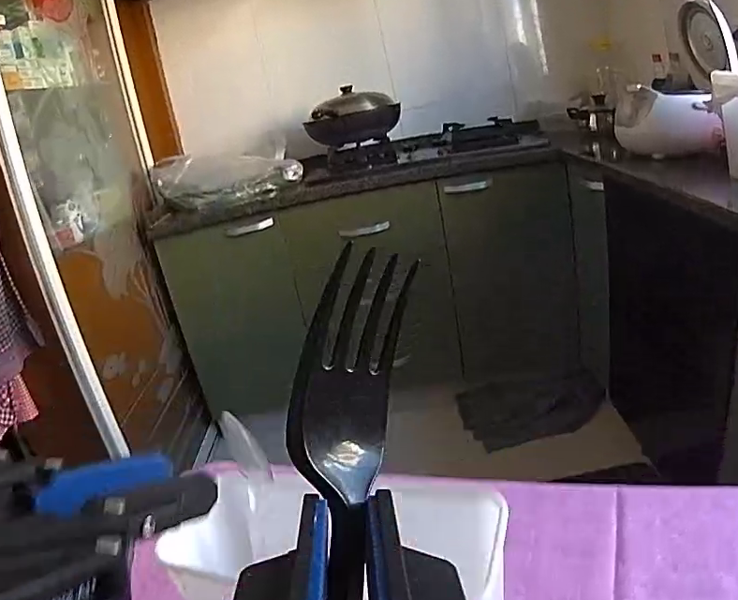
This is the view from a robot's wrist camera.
What's the z-distance of the spot at <510, 83> from the camera? [meters]
2.06 metres

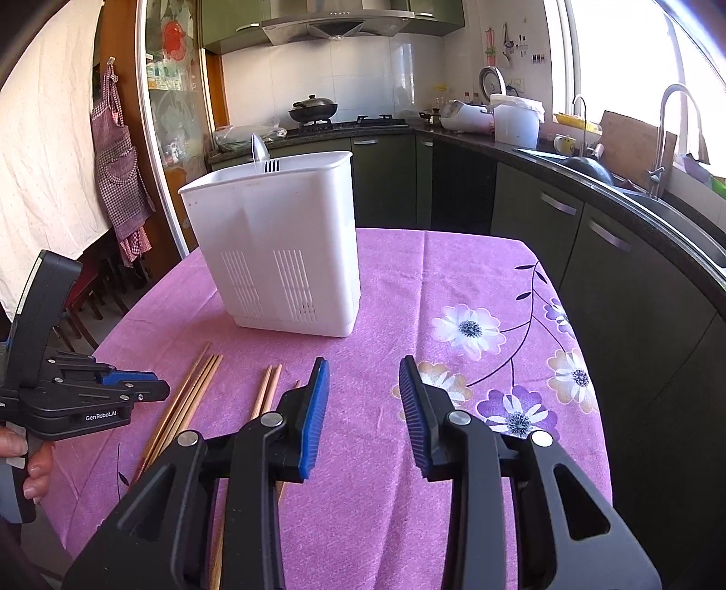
What's the z-distance of the spot at <479, 306> from the camera? [meters]
0.28 metres

